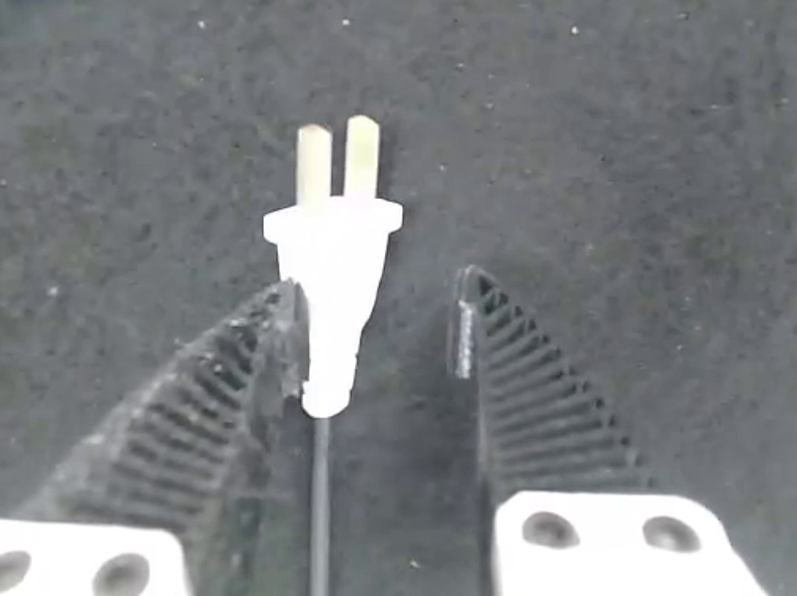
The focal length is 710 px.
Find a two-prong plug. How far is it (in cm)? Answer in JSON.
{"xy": [333, 256], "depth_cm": 11.7}
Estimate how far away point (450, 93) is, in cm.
13.0
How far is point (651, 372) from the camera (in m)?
0.147
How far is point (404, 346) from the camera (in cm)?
13.5
